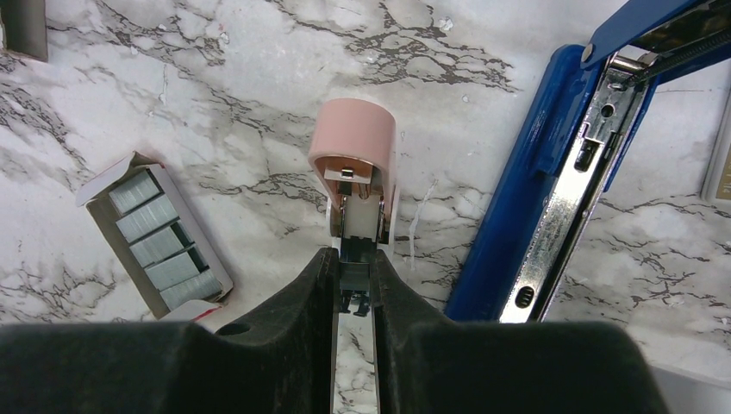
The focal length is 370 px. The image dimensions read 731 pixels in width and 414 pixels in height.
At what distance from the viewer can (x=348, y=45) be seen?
0.153 m

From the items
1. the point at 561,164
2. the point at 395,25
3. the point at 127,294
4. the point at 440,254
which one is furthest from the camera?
the point at 127,294

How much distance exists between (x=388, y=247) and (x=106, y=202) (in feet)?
0.457

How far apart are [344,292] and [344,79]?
0.292 ft

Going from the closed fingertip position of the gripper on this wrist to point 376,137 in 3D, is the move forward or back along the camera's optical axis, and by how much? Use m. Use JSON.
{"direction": "back", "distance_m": 0.055}

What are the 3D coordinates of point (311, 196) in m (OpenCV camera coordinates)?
(-0.025, -0.006, 0.170)

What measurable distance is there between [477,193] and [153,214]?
0.149 metres

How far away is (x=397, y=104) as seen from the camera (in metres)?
0.156

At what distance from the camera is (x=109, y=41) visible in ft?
0.541

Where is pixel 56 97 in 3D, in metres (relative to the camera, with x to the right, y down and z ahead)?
(-0.147, -0.053, 0.175)

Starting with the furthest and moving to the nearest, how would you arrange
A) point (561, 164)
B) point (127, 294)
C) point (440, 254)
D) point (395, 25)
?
1. point (127, 294)
2. point (440, 254)
3. point (395, 25)
4. point (561, 164)

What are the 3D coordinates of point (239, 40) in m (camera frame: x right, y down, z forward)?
(-0.054, -0.072, 0.158)

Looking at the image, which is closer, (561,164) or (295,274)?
(561,164)

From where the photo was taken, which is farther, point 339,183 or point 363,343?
point 363,343

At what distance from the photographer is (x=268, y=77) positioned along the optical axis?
160 millimetres

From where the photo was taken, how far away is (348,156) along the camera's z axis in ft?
0.299

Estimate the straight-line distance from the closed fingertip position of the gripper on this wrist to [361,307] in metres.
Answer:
0.027

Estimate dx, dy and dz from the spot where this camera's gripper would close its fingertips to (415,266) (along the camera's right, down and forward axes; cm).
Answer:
(2.7, 0.7, 2.2)

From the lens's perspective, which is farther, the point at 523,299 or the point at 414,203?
the point at 414,203

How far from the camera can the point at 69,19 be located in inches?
6.49

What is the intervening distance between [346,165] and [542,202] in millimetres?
78

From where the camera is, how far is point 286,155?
6.57 inches

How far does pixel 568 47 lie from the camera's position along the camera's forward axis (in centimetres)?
13.7

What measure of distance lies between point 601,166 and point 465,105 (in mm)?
55

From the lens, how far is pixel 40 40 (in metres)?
0.166

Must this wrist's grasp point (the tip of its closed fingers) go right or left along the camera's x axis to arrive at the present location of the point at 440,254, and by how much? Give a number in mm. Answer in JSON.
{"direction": "right", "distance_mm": 38}

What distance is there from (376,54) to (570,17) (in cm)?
7.5
